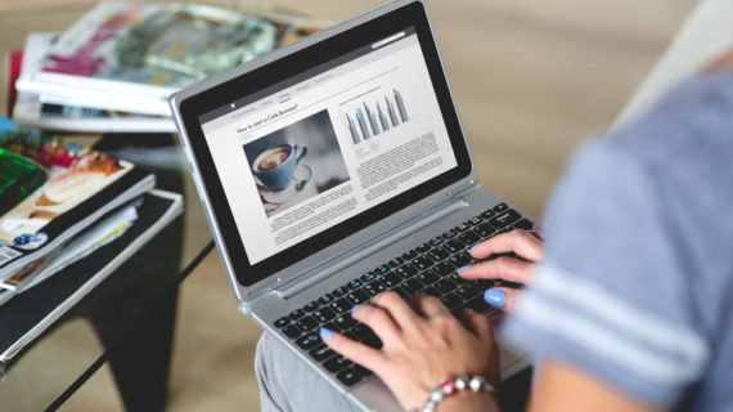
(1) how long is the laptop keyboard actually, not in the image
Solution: Best guess, 25.1 cm.
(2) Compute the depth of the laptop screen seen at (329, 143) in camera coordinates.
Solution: Looks like 112.2 cm.
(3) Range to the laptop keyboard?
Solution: The camera is 111.4 cm from the laptop keyboard.
